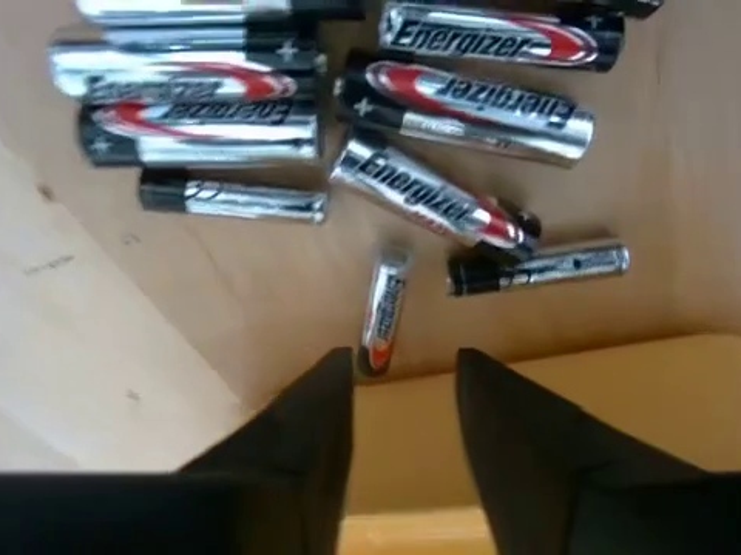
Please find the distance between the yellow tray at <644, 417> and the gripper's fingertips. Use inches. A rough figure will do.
2 in
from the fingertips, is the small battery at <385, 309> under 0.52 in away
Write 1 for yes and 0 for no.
0
